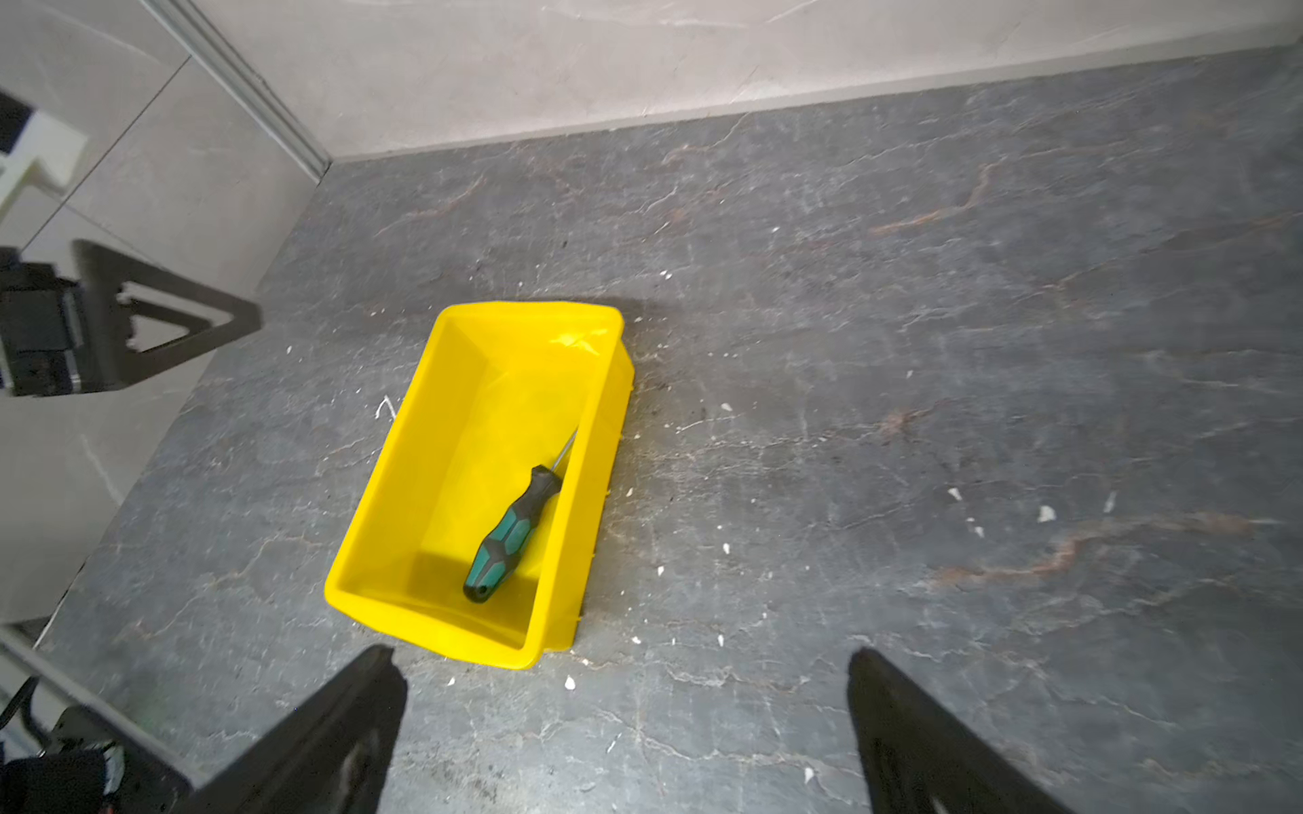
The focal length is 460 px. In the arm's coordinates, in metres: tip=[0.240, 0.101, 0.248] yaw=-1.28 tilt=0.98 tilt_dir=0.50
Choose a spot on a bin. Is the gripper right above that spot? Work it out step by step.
Bin: pixel (451, 458)
Where the gripper would land: (729, 663)
Error right in the picture ≈ -0.239 m
Error up in the picture ≈ 0.160 m
Picture right, in the arm's axes = (cos(yaw), sin(yaw)) = (cos(-1.28), sin(-1.28)) = (0.287, -0.958)
Picture up, in the arm's axes = (-sin(yaw), cos(yaw)) = (0.958, 0.287)
Move = error right × picture right + error up × picture up = -0.239 × (0.287, -0.958) + 0.160 × (0.958, 0.287) = (0.085, 0.275) m
New position = tip + move = (0.240, 0.101) + (0.085, 0.275) = (0.325, 0.376) m
Distance to move = √(0.085² + 0.275²) = 0.288 m
Lined up (within 0.02 m)? 0.288 ≥ 0.02, so no
